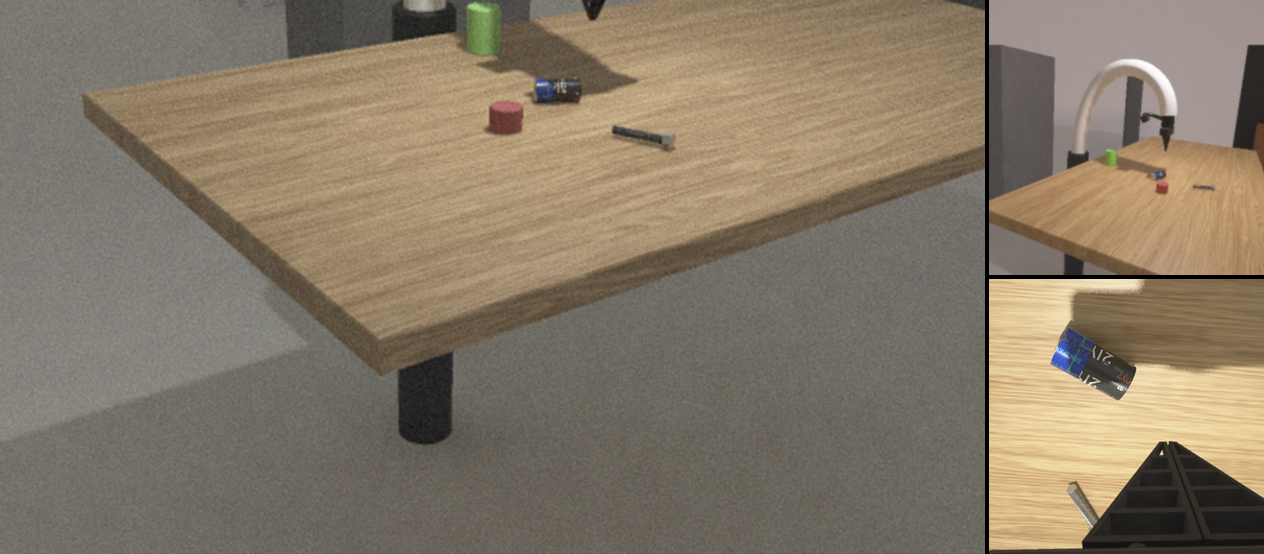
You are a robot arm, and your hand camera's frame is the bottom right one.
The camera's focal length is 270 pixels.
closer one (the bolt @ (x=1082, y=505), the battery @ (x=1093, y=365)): the battery
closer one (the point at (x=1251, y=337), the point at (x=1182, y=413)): the point at (x=1251, y=337)
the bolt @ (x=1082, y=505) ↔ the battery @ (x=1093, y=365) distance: 14.3 cm
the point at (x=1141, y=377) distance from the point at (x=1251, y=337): 7.8 cm
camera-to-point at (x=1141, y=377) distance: 19.7 cm
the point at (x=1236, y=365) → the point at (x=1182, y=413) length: 5.2 cm
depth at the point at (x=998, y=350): 18.9 cm
